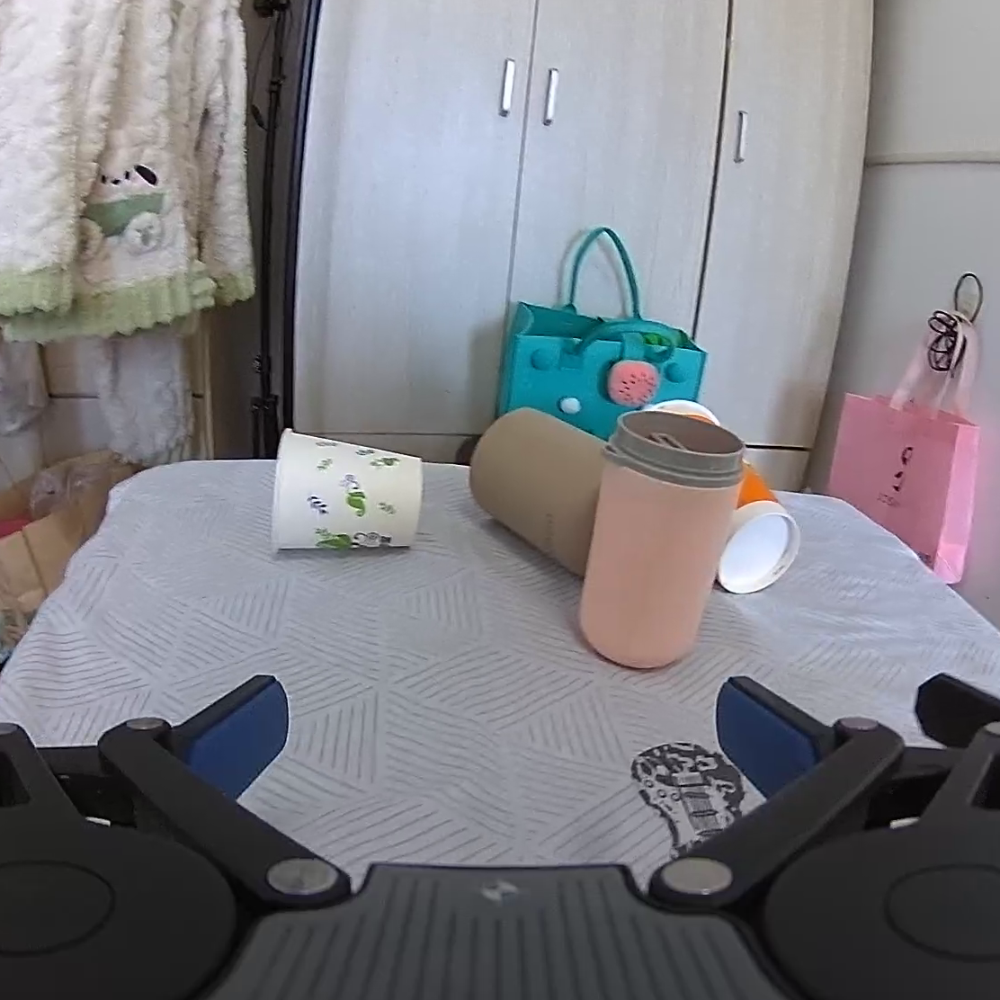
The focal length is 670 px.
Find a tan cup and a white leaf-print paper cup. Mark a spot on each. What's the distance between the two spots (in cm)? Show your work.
Tan cup: at (533, 467), depth ≈ 38.3 cm
White leaf-print paper cup: at (339, 495), depth ≈ 35.1 cm
Difference across the image ≈ 10.6 cm
Depth difference = 38.3 − 35.1 = 3.2 cm
Distance = √(difference across the image² + depth difference²) = √(10.6² + 3.2²) = 11.1 cm
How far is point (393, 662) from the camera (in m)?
0.299
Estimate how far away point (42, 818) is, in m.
0.060
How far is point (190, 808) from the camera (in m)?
0.071
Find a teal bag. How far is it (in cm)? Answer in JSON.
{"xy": [558, 353], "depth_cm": 90.4}
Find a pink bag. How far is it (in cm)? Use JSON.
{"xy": [903, 463], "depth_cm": 95.5}
